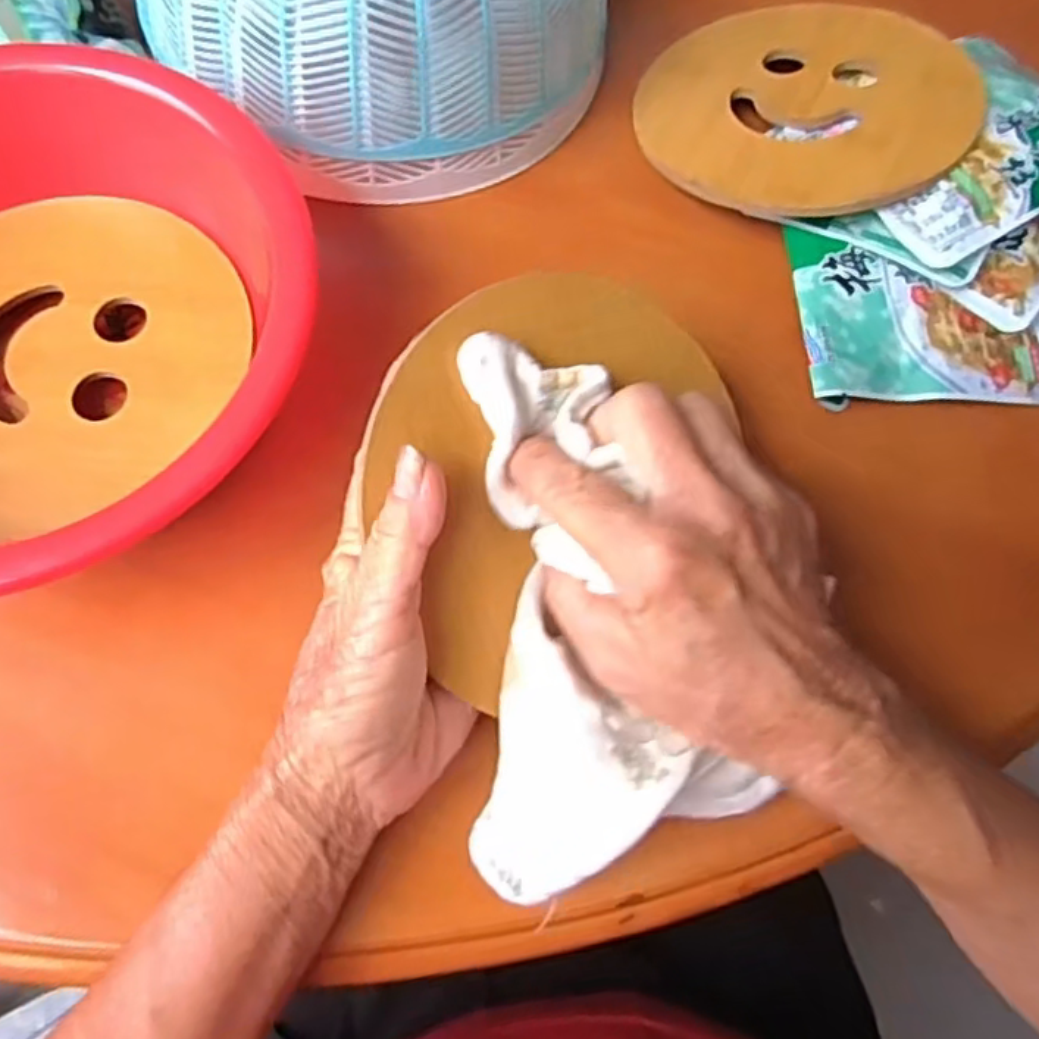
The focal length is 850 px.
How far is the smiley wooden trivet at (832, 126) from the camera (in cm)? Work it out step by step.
Opposite edges: (632, 126), (984, 86)
Real span ≈ 17.9 cm
Span in the image = √((984 - 632)² + (126 - 86)²) = 354 px
Depth = focal length × real span / span in the image = 850 × 17.9 / 354 = 43.0 cm
